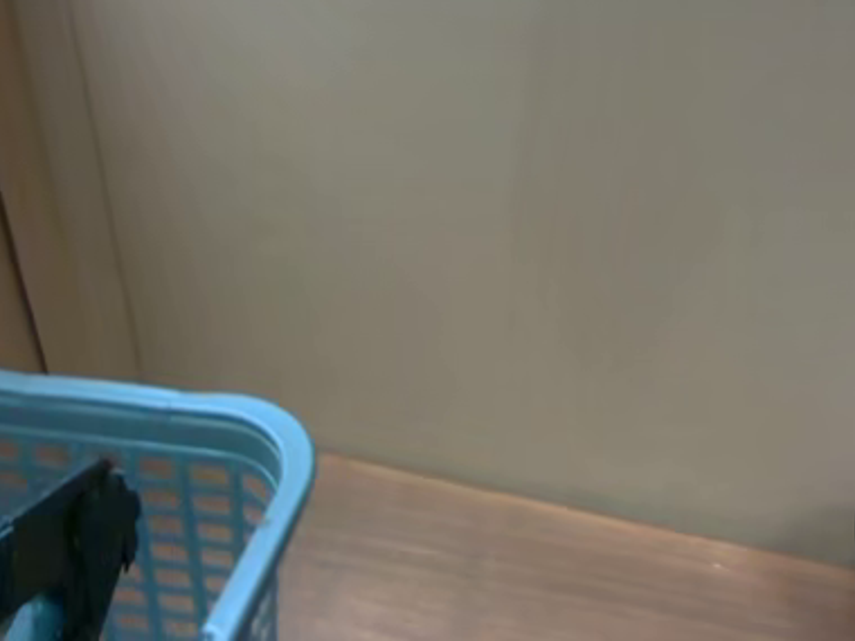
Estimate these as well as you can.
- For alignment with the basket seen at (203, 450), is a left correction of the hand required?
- yes
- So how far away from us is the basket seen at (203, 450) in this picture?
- 443 mm from the camera.
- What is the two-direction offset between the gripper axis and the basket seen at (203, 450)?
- Move 178 mm to the left and 239 mm down.
